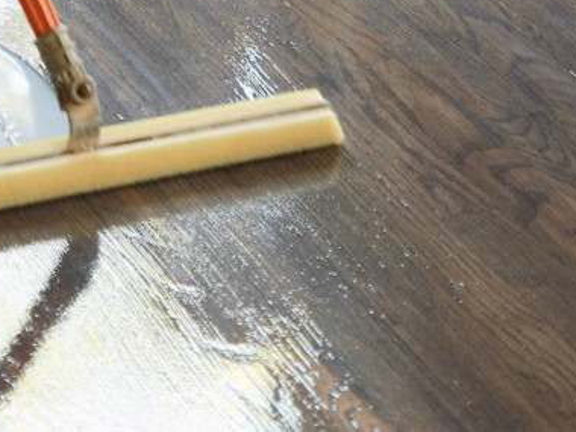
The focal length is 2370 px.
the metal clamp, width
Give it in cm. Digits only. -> 3
